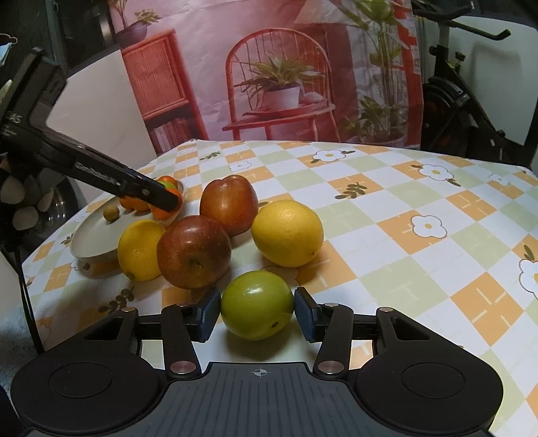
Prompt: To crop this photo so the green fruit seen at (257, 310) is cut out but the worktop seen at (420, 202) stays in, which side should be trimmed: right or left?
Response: left

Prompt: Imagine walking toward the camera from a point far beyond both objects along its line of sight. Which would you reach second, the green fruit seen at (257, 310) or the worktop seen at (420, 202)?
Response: the green fruit

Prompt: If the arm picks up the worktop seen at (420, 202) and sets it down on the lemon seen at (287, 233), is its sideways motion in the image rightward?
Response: no

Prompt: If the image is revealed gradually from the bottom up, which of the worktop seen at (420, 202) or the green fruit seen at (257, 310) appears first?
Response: the green fruit

